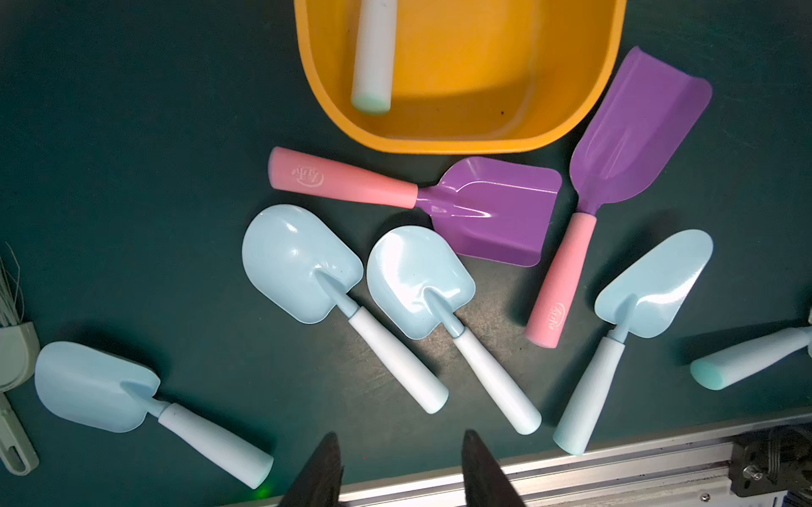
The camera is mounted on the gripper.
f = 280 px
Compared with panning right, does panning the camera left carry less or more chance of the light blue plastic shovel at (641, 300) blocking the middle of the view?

Less.

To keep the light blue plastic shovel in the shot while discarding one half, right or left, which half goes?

Left.

